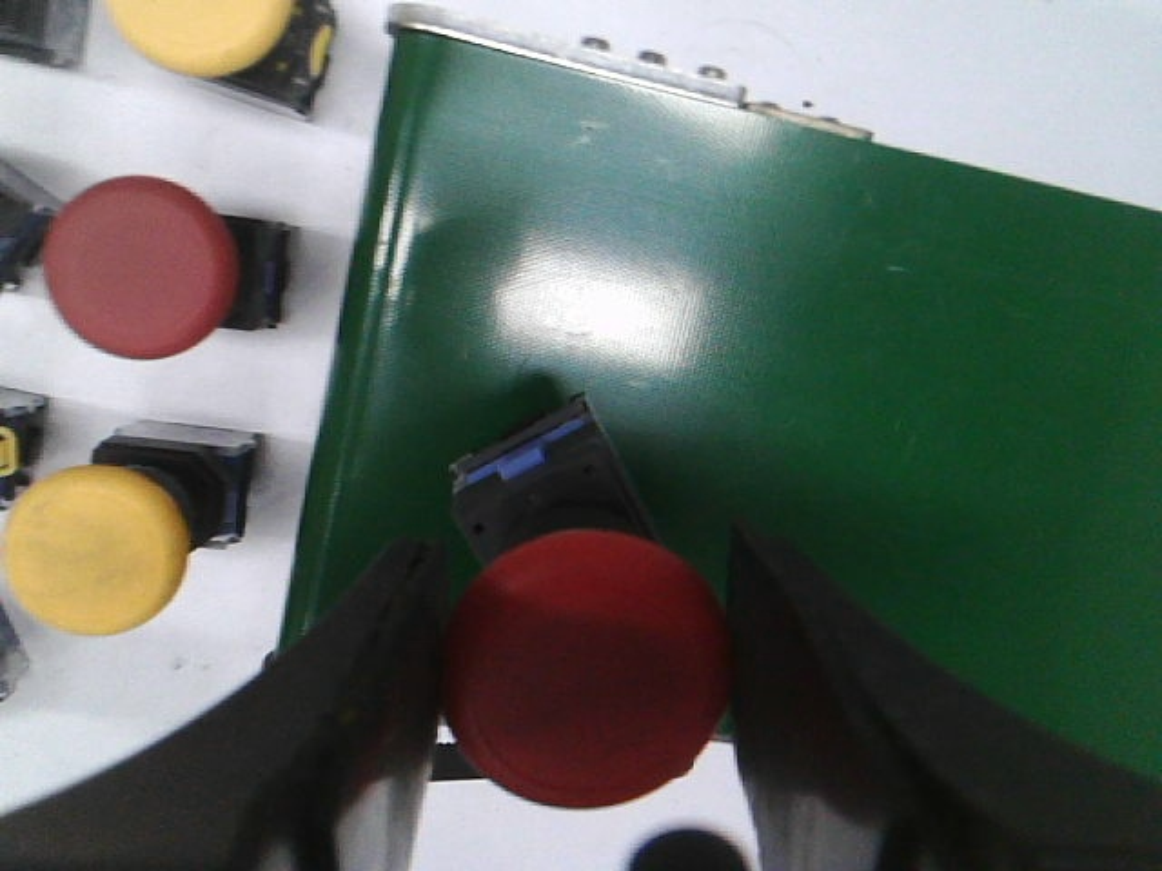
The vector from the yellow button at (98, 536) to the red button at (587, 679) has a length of 12.9 cm.
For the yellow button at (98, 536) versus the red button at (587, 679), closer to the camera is the red button.
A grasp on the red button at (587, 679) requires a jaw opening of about 3.7 cm.
